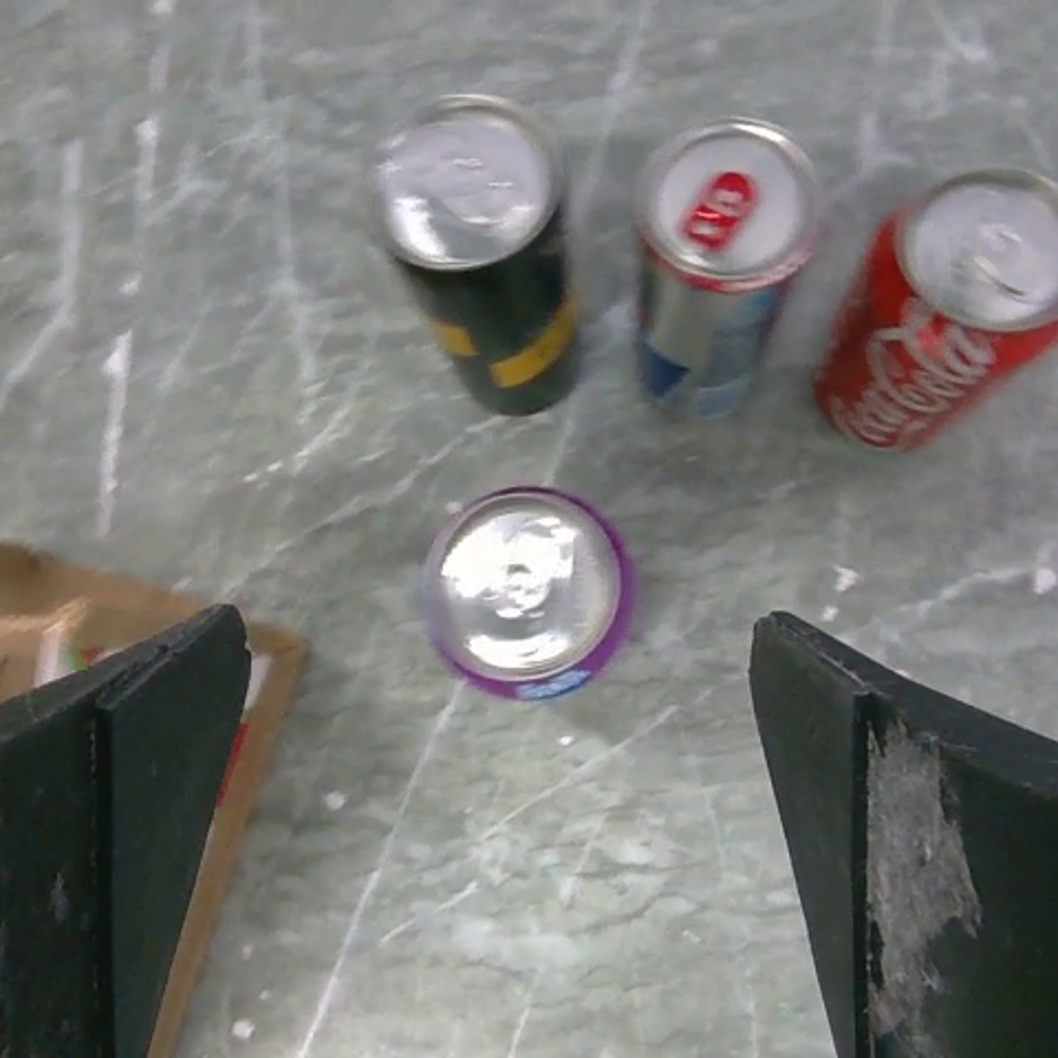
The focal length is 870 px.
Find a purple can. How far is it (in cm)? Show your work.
Position in the image: (527, 574)
Opposite edges: (422, 594), (633, 594)
Size in pixels = 633 - 422 = 211 px
True size: about 6.1 cm
Distance from the camera = focal length * true size / size in pixels = 870 * 6.1 / 211 = 25.2 cm
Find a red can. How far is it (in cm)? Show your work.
Position in the image: (973, 276)
Opposite edges: (886, 223), (1003, 377)
Size in pixels = sqrt((1003 - 886)^2 + (377 - 223)^2) = 193 px
True size: about 6.0 cm
Distance from the camera = focal length * true size / size in pixels = 870 * 6.0 / 193 = 27.0 cm
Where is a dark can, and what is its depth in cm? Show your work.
Position in the image: (468, 177)
Opposite edges: (398, 262), (562, 249)
Size in pixels = sqrt((562 - 398)^2 + (262 - 249)^2) = 165 px
True size: about 4.9 cm
Distance from the camera = focal length * true size / size in pixels = 870 * 4.9 / 165 = 25.8 cm
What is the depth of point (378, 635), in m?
0.37
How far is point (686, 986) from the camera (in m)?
0.33
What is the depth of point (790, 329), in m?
0.38
